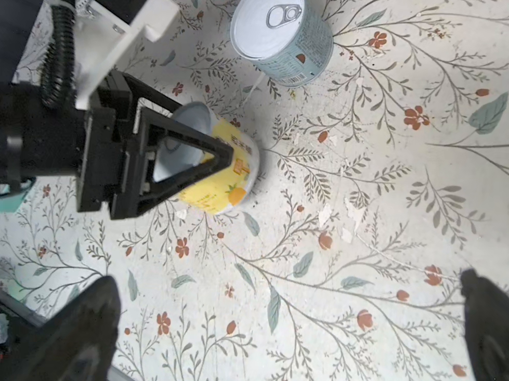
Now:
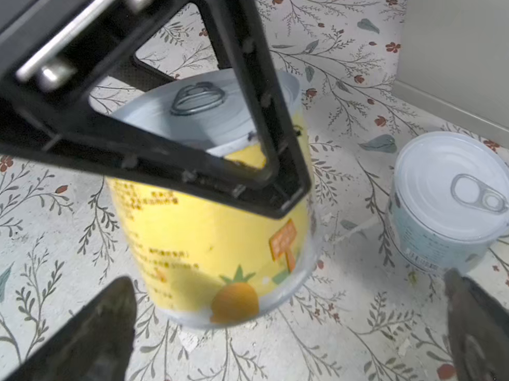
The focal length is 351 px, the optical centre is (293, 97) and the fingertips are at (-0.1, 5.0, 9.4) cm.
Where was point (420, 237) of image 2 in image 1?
[264, 67]
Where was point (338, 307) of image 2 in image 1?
[254, 141]
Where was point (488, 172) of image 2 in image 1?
out of view
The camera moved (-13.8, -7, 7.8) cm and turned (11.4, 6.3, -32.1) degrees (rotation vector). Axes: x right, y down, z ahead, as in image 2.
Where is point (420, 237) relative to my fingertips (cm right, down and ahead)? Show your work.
In image 1: (264, 67)
Lens distortion: small
Without the rotation = (264, 67) rotated by (-11.4, -6.3, 32.1) degrees = (228, 112)
Disparity in x = 228 − 420 = -192 px
Pixels from centre = 228 − 293 = -65 px
Depth = (focal length × move right − pixels from centre × move ahead) ÷ disparity = (351 × (-13.8) − (-65) × 7.8) ÷ (-192) = (-4843.8 − (-507)) ÷ (-192) = -4336.8 ÷ (-192) = 22.6 cm
Right of the camera ≈ 8.3 cm
Down from the camera ≈ 8.5 cm
From the fingertips = (right, down, depth) − fingertips = (8.3, 8.5, 22.6) − (-0.1, 5.0, 9.4) = (8.4, 3.5, 13.2) cm
Between the fingers? no
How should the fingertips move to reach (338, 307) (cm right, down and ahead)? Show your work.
In image 1: (254, 141)
Lens distortion: small
Without the rotation = (254, 141) rotated by (-11.4, -6.3, 32.1) degrees = (175, 172)
Disparity in x = 175 − 338 = -163 px
Pixels from centre = 175 − 293 = -118 px
Depth = (focal length × move right − pixels from centre × move ahead) ÷ disparity = (351 × (-13.8) − (-118) × 7.8) ÷ (-163) = (-4843.8 − (-920.4)) ÷ (-163) = -3923.4 ÷ (-163) = 24.1 cm
Right of the camera ≈ 3.1 cm
Down from the camera ≈ 13.6 cm
From the fingertips = (right, down, depth) − fingertips = (3.1, 13.6, 24.1) − (-0.1, 5.0, 9.4) = (3.2, 8.6, 14.7) cm
Between the fingers? no
